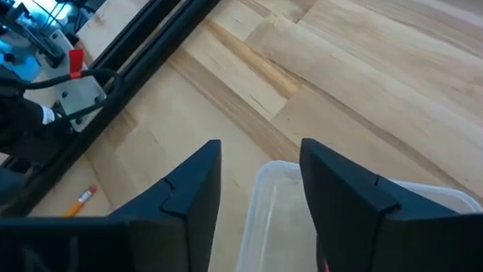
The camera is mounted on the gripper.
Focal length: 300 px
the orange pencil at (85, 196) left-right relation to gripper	left
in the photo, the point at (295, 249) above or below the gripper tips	below
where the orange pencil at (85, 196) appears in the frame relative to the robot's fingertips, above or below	below
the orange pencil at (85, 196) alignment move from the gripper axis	left: 6.8 in and down: 5.7 in
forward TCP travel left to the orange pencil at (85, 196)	6.5 in
